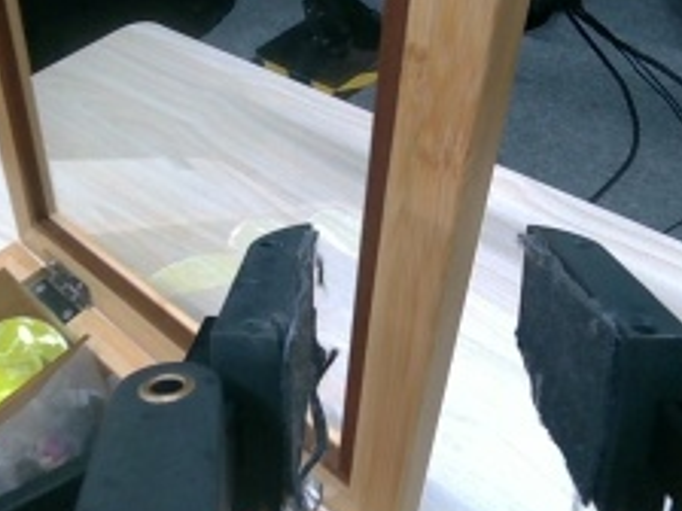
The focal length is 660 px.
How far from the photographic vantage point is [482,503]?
280 mm

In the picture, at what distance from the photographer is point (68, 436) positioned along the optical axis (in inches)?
9.82

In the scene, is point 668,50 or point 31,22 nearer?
point 31,22

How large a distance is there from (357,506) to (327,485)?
0.042ft

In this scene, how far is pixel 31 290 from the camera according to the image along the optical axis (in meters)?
0.298

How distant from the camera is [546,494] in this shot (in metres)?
0.279

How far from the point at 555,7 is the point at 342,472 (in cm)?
176.7

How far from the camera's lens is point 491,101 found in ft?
0.399

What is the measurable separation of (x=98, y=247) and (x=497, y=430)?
0.193m

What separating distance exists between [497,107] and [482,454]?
0.209 meters

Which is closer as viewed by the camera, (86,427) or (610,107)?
(86,427)

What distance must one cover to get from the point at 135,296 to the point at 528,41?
1.604 m

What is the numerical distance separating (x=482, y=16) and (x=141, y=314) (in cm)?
18.7

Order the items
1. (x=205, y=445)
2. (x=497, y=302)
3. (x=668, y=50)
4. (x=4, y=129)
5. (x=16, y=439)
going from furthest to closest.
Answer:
(x=668, y=50) > (x=497, y=302) > (x=4, y=129) > (x=16, y=439) > (x=205, y=445)

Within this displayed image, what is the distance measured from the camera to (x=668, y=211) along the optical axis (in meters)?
1.216

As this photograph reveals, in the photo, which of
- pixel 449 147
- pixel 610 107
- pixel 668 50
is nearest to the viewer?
pixel 449 147

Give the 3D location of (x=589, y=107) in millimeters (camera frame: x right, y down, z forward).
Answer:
(554, -329, 1444)

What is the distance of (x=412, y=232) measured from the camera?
14.0cm

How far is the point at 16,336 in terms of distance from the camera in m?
0.306

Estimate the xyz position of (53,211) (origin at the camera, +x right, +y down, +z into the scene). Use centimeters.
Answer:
(-12.8, -2.0, 29.7)

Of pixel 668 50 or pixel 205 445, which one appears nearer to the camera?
pixel 205 445

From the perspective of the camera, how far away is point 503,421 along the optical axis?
30.3 cm

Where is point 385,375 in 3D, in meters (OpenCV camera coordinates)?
(0.011, 0.030, 0.165)
